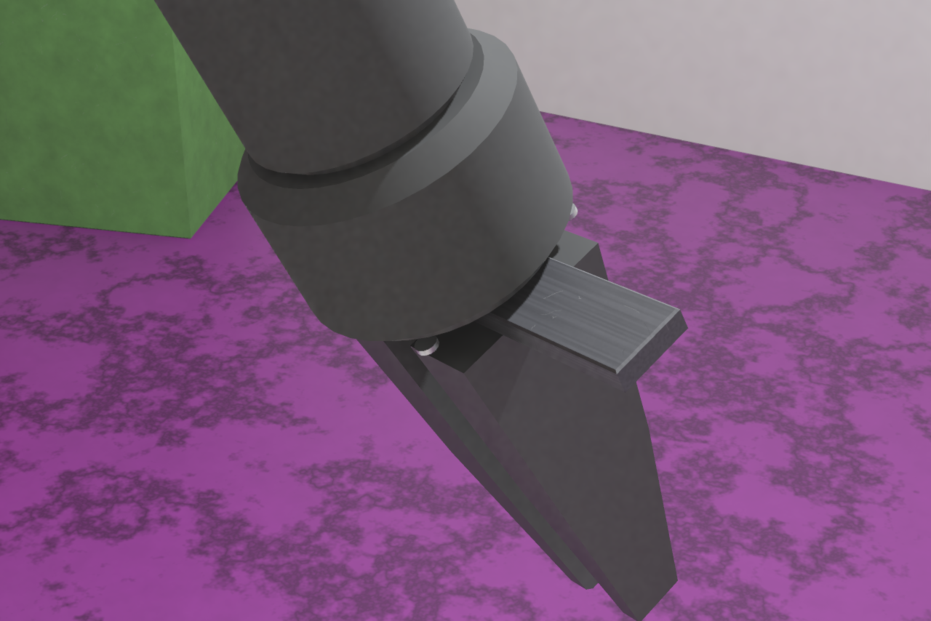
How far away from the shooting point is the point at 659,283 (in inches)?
113.09

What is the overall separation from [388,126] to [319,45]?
21mm

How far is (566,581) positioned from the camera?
2.119 metres

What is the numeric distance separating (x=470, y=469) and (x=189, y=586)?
1.802 m

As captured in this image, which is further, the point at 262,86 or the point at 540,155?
the point at 540,155

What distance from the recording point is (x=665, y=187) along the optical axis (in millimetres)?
3243

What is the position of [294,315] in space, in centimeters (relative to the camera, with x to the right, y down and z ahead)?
(-30.5, 1.0, 275.7)

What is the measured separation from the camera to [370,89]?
275 mm

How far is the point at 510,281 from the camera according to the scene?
30.0 cm

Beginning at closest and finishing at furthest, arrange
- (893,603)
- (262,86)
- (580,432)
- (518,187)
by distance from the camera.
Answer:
(262,86), (518,187), (580,432), (893,603)

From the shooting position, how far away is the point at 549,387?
0.326 meters

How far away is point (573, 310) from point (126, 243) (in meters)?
2.792

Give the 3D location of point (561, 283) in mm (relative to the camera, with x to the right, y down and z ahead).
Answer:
(19, -5, 305)

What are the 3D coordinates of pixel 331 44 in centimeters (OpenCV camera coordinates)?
(-2.3, -4.6, 26.8)

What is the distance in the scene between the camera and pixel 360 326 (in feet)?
1.002

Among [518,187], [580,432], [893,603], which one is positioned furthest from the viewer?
[893,603]

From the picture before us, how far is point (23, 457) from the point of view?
2.368 meters

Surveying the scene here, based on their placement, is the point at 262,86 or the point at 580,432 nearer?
the point at 262,86

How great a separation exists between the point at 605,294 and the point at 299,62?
0.075 m

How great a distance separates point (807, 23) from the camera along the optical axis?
3206 mm

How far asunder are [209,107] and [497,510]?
3.871 feet

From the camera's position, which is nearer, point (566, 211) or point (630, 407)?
point (566, 211)

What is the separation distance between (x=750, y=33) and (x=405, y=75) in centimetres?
311.0
